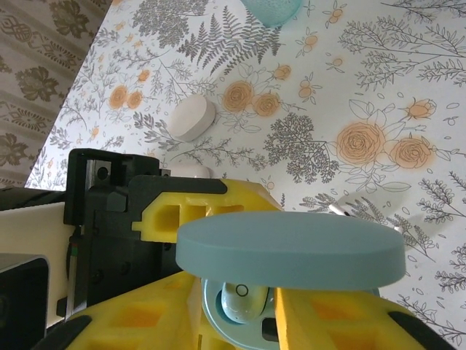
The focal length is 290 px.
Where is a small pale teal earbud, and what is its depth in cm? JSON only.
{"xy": [243, 302], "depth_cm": 9.4}
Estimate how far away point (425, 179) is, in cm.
22.6
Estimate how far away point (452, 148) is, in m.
0.222
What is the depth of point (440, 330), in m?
0.200
